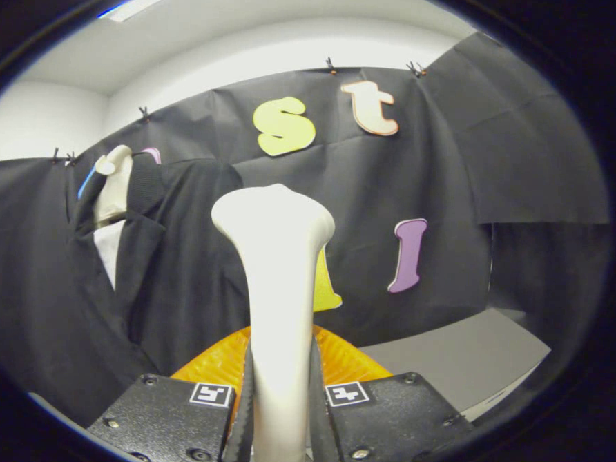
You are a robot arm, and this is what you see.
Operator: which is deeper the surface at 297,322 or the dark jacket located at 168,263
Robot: the dark jacket located at 168,263
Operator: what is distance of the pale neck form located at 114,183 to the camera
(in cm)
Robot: 25.3 centimeters
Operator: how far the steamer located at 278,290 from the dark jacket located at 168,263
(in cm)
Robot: 19.9 centimeters
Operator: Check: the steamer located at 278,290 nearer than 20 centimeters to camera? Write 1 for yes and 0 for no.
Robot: 1
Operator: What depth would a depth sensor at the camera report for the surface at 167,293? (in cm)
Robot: 23.2 centimeters
